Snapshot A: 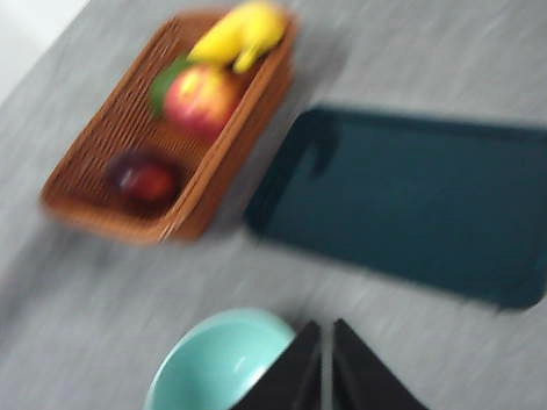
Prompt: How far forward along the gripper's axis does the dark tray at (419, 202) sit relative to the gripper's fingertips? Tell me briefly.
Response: About 0.302 metres.

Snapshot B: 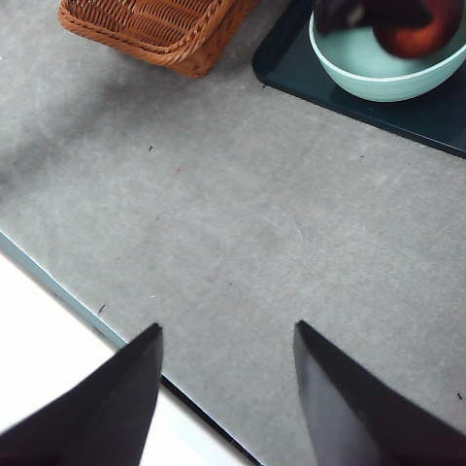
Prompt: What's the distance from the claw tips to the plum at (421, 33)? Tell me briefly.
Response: 0.285 metres from the fingertips.

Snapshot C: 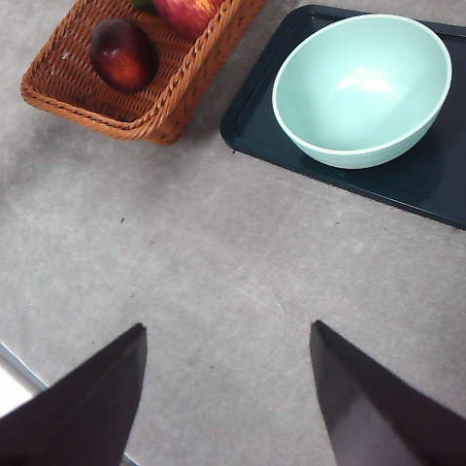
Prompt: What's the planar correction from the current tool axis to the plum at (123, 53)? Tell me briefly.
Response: 0.096 metres to the left and 0.079 metres up, roughly.

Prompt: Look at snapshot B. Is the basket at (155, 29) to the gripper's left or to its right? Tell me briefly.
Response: Looks like left.

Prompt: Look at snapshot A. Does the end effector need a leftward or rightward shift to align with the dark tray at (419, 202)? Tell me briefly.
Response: right

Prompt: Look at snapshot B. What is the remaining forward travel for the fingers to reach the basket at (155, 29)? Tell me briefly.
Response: 0.407 metres more.

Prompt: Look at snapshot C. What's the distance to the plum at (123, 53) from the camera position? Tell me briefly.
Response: About 0.411 metres.

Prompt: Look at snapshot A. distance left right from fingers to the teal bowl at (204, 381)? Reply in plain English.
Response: Roughly 0.089 metres to the left for the teal bowl at (204, 381).

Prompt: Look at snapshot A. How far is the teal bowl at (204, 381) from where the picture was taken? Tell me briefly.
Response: About 0.392 metres from the camera.

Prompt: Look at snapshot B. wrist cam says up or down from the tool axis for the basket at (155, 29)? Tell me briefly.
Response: Move up in the image.

